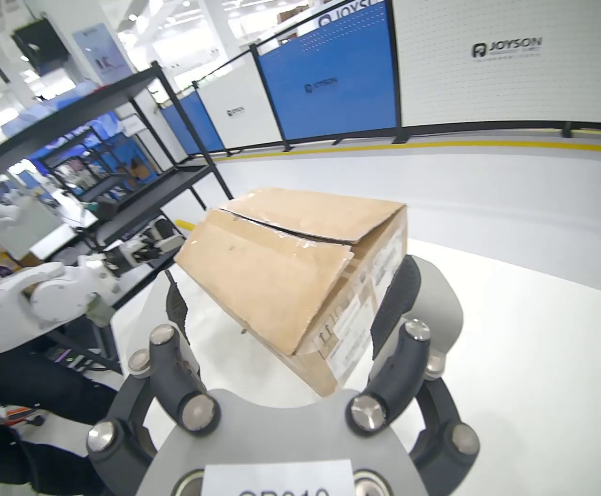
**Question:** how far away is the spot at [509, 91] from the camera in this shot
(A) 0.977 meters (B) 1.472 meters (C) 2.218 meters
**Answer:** B

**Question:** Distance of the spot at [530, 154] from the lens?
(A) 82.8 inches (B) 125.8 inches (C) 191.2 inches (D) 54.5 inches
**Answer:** D

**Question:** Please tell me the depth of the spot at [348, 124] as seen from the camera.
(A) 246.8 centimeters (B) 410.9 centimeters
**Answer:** A

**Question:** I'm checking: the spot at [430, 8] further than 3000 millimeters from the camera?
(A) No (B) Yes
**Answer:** A

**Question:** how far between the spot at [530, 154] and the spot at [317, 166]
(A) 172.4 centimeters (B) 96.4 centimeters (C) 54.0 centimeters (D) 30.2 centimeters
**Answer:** A

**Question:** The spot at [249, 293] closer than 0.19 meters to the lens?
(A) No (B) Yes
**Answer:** A

